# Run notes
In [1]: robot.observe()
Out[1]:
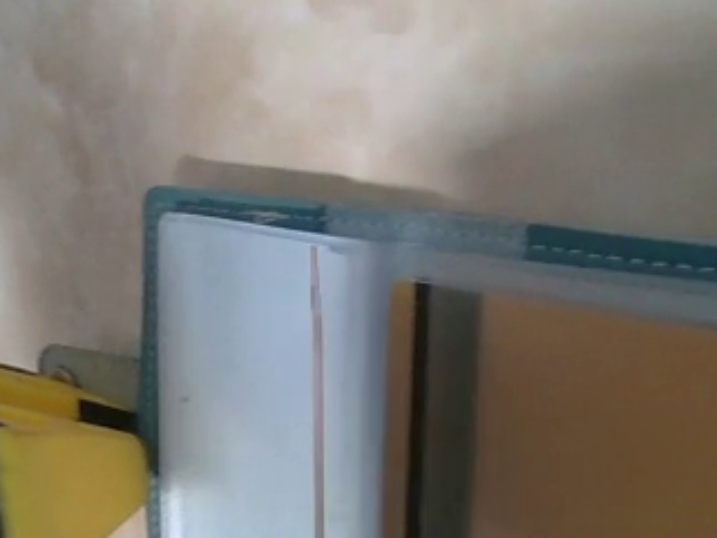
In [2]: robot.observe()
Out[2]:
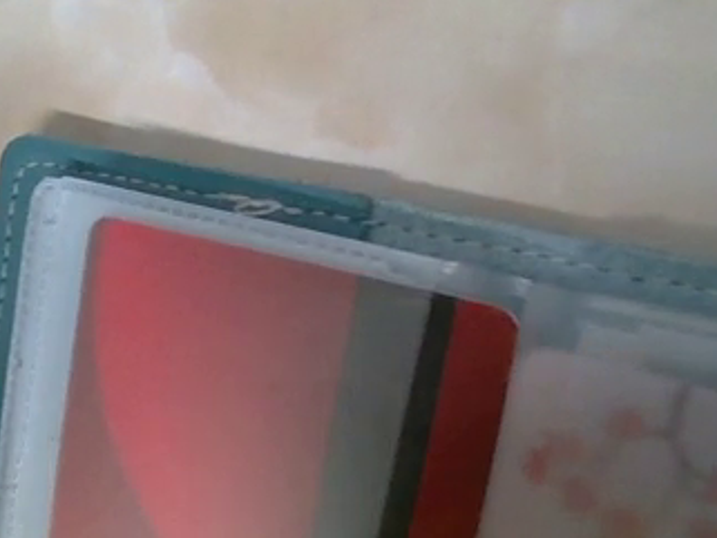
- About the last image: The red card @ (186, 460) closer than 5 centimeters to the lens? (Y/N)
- N.
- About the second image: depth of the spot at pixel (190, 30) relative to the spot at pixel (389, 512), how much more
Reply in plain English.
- I'd say 2.2 centimeters.
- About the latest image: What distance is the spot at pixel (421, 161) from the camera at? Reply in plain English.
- Roughly 9.9 centimeters from the viewpoint.
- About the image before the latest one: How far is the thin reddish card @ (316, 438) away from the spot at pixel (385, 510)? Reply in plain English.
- 2.0 centimeters
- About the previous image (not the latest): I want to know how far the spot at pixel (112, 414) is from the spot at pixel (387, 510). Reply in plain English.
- ~10.6 centimeters
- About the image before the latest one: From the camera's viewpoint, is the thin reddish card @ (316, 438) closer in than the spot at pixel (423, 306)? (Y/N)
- N.
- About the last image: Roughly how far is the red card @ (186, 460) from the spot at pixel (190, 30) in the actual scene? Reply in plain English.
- It comes to 5.5 centimeters.
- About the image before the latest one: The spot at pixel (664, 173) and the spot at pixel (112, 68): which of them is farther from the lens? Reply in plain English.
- Probably the spot at pixel (112, 68).
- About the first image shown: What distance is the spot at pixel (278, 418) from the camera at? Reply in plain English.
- I'd say 15.3 centimeters.
